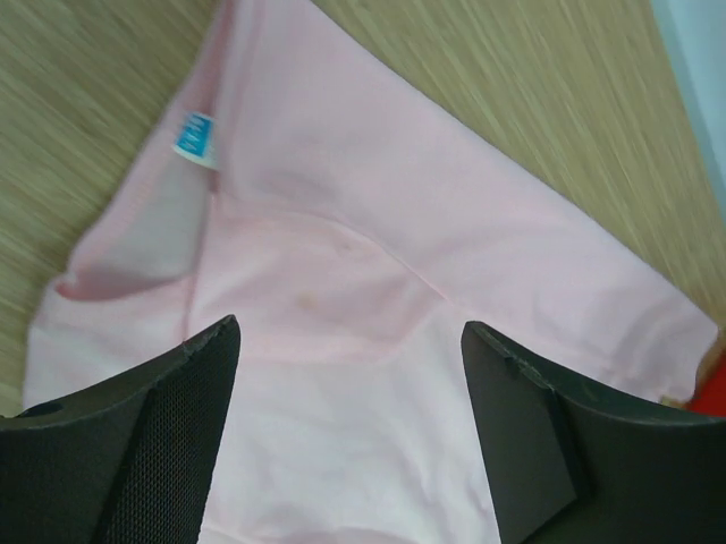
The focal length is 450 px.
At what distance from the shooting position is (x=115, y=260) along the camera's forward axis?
0.742 ft

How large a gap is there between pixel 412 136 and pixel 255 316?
14.9 centimetres

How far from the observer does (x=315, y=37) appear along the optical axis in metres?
0.242

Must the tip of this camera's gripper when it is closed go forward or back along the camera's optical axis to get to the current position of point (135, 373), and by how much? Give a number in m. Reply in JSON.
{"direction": "back", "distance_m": 0.053}

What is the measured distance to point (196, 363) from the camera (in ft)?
0.353

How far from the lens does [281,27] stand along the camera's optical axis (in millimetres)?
232

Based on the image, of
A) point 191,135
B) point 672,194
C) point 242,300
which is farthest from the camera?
point 672,194

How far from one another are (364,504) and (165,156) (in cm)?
28.9

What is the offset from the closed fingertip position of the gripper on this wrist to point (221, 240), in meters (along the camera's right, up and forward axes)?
(-0.075, 0.037, 0.096)

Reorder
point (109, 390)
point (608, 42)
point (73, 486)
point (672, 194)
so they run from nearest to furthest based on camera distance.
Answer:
point (73, 486) → point (109, 390) → point (608, 42) → point (672, 194)

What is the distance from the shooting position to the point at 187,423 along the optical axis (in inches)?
3.98

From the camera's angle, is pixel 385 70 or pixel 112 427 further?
pixel 385 70

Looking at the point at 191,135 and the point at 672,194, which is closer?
the point at 191,135

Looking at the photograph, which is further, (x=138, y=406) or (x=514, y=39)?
(x=514, y=39)

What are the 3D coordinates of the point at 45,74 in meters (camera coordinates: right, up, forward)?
(-0.142, 0.089, 0.196)

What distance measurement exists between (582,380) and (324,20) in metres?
0.229

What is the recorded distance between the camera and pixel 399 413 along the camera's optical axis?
34.0 cm

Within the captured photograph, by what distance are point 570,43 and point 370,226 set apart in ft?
0.670

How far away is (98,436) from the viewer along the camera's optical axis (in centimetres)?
6.6

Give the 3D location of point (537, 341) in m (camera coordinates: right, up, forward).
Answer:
(0.151, -0.059, 0.388)

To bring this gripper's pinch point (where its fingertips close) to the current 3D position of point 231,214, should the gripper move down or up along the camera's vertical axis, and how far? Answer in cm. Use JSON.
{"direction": "up", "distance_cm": 5.1}

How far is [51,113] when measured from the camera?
20.0 cm

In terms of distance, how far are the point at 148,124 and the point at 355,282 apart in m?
0.148

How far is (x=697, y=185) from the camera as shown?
438 mm

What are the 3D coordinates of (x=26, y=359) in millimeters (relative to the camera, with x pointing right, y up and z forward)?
(-169, -43, 220)

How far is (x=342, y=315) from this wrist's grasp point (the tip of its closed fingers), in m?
0.145

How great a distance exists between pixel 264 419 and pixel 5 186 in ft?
0.622
